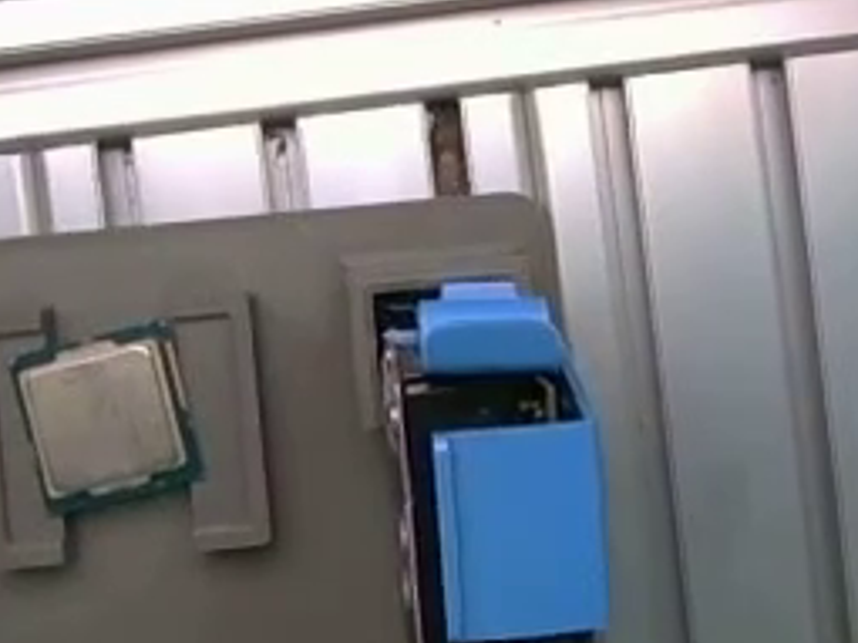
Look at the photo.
Would you mind estimating how wide the processor chip is? Roughly 0.035 m
The processor chip — depth? Roughly 0.300 m
